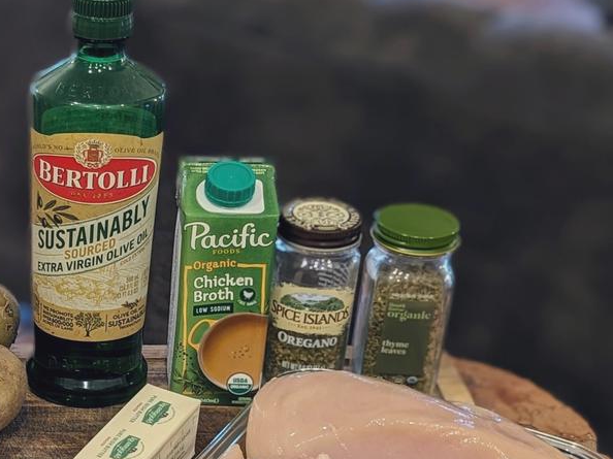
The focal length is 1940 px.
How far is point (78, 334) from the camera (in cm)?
111.5
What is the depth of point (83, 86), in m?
1.047
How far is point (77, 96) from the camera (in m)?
1.046
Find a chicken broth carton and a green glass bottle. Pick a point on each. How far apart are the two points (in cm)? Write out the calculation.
Chicken broth carton: pixel (221, 277), depth ≈ 109.2 cm
Green glass bottle: pixel (91, 206), depth ≈ 106.3 cm
Difference across the image ≈ 8.4 cm
Depth difference = 109.2 − 106.3 = 2.9 cm
Straight-line distance = √(difference across the image² + depth difference²) = √(8.4² + 2.9²) = 8.9 cm
